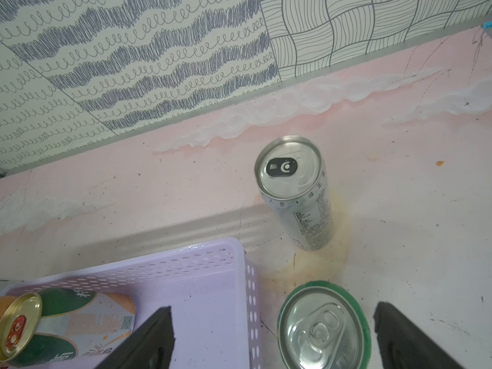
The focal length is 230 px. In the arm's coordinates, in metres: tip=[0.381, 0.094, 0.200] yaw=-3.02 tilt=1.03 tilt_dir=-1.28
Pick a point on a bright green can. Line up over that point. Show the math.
Bright green can: pixel (324, 334)
Where the gripper would land: (301, 324)
Gap right in the picture ≈ 0.015 m
Gap up in the picture ≈ -0.006 m
Picture right, in the arm's axes = (cos(yaw), sin(yaw)) = (cos(-3.02), sin(-3.02)) = (-0.993, -0.121)
Picture up, in the arm's axes = (-sin(yaw), cos(yaw)) = (0.121, -0.993)
Move = gap right × picture right + gap up × picture up = 0.015 × (-0.993, -0.121) + (-0.006) × (0.121, -0.993) = (-0.016, 0.004) m
New position = tip + move = (0.381, 0.094) + (-0.016, 0.004) = (0.365, 0.098) m
Length of the move = √((-0.016)² + 0.004²) = 0.016 m
Already lined up (within 0.02 m)? 0.016 < 0.02, so yes
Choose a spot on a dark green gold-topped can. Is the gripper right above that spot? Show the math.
Dark green gold-topped can: pixel (44, 326)
Where the gripper would land: (301, 324)
Gap right in the picture ≈ -0.245 m
Gap up in the picture ≈ 0.000 m
Picture right, in the arm's axes = (cos(yaw), sin(yaw)) = (cos(-3.02), sin(-3.02)) = (-0.993, -0.121)
Picture up, in the arm's axes = (-sin(yaw), cos(yaw)) = (0.121, -0.993)
Move = gap right × picture right + gap up × picture up = -0.245 × (-0.993, -0.121) + 0.000 × (0.121, -0.993) = (0.243, 0.030) m
New position = tip + move = (0.381, 0.094) + (0.243, 0.030) = (0.624, 0.124) m
Length of the move = √(0.243² + 0.030²) = 0.245 m
Lined up (within 0.02 m)? 0.245 ≥ 0.02, so no
